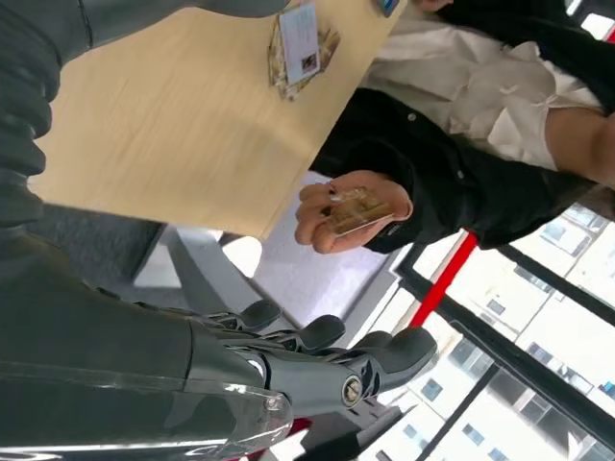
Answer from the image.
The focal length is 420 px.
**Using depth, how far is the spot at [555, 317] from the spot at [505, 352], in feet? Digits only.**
1.5

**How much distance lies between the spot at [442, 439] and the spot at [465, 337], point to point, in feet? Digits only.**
2.8

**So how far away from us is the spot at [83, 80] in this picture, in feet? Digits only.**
1.2

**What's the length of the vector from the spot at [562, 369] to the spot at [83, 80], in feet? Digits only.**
11.4

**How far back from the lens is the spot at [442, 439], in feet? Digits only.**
10.8

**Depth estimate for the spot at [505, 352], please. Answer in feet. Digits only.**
10.1

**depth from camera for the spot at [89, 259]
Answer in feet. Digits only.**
4.6

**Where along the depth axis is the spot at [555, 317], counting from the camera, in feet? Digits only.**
9.9

